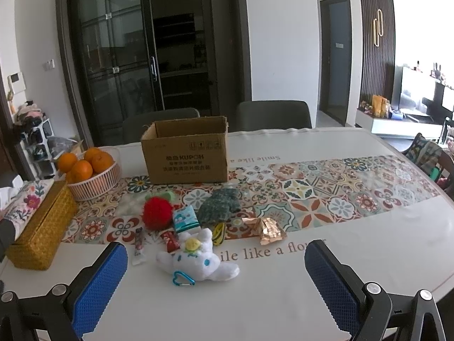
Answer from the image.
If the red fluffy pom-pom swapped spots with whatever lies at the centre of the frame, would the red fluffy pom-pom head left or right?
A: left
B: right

B

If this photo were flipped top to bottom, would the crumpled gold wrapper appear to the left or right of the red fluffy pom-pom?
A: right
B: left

A

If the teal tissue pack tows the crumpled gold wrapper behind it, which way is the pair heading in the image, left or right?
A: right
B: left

B

